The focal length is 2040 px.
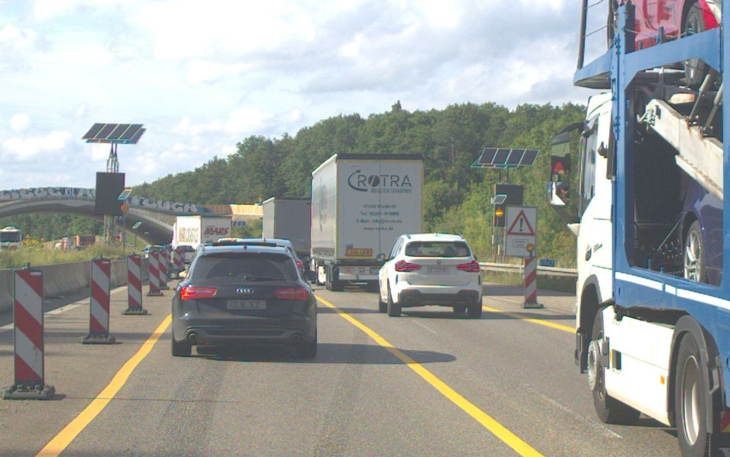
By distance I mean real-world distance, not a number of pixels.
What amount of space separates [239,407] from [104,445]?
3516mm

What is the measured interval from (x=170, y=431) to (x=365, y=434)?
1.52 metres

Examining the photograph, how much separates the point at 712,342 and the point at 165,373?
32.1 feet

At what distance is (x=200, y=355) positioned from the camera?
25.6 metres

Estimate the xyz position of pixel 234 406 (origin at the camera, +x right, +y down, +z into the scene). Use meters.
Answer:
(-1.18, 1.59, 18.36)

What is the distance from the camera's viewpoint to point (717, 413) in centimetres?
1325

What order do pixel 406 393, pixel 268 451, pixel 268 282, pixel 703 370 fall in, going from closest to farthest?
pixel 703 370 → pixel 268 451 → pixel 406 393 → pixel 268 282

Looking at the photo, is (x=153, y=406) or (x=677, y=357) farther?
(x=153, y=406)

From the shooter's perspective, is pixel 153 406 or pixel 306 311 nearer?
pixel 153 406

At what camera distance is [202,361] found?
24.3 metres

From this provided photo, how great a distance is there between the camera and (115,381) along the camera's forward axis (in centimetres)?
2088

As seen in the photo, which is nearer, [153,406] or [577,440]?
[577,440]

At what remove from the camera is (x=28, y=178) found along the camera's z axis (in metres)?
19.0

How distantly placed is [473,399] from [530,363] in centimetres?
573

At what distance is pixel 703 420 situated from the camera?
46.1 feet

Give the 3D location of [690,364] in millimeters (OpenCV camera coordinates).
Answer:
(2244, 931, 14163)

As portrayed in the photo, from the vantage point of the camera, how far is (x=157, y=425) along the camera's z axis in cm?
1629

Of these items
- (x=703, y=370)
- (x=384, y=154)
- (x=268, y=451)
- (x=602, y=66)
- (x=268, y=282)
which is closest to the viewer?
(x=703, y=370)

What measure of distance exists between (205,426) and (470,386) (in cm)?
550

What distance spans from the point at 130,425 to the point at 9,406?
188 cm

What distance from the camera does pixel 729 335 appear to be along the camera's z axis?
42.2 ft

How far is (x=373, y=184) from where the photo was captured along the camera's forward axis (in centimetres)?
5913

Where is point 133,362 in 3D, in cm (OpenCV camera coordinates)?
(-272, 156, 2387)
